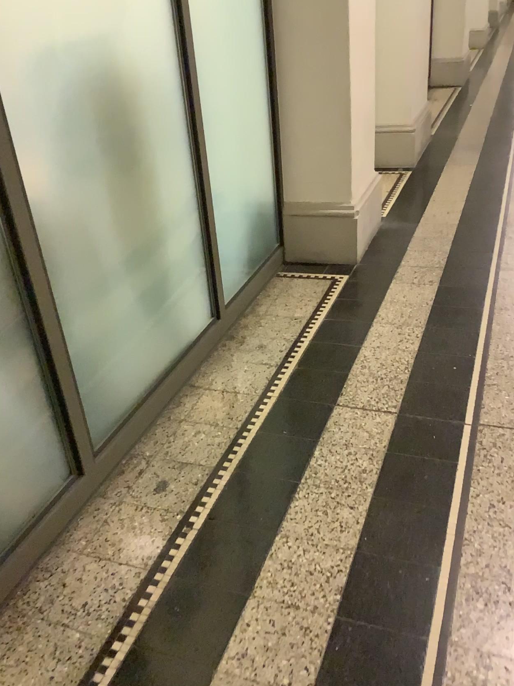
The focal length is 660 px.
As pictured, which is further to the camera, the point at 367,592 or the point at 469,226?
the point at 469,226

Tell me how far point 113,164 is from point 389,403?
1.13 metres

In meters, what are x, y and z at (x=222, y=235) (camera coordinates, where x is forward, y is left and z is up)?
(2.64, 0.14, 0.43)

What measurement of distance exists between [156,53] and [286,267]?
142 centimetres

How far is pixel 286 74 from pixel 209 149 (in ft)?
2.61

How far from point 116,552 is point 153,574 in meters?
0.13

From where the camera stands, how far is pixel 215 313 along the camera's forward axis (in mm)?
2687

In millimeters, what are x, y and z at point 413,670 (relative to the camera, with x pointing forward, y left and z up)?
(1321, -315, -657)

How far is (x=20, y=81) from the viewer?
148 centimetres

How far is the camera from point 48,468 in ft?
5.63

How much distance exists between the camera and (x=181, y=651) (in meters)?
1.40

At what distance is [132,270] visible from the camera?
202 centimetres

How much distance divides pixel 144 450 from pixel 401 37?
3.52 meters

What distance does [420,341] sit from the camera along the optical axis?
2499 millimetres

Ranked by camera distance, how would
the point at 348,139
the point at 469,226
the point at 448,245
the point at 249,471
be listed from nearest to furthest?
the point at 249,471
the point at 348,139
the point at 448,245
the point at 469,226

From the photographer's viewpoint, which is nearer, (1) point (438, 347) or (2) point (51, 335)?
(2) point (51, 335)

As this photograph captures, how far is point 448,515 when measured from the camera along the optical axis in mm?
1694

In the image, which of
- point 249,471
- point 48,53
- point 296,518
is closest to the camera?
point 48,53

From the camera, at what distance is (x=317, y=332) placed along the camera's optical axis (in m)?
2.65

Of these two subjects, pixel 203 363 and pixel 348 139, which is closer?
pixel 203 363

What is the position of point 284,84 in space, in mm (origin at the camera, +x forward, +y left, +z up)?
(2981, -120, 1159)

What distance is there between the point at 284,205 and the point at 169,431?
5.00 ft

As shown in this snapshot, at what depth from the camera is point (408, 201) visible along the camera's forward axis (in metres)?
4.00
